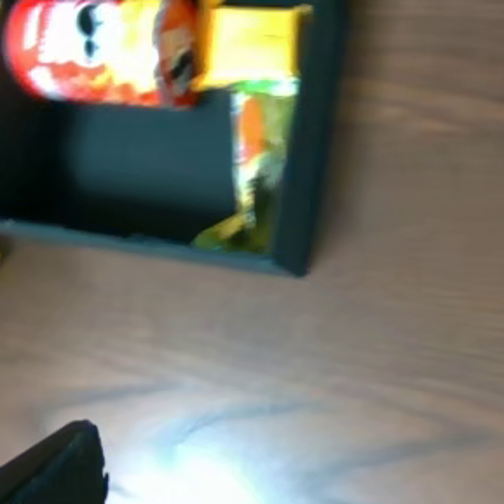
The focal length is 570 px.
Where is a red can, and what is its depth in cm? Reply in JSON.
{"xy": [98, 47], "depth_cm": 32.9}
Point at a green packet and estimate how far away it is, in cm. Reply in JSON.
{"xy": [262, 115], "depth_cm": 34.3}
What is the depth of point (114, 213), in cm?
38.5
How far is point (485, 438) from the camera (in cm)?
32.3
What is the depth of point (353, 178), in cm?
36.1
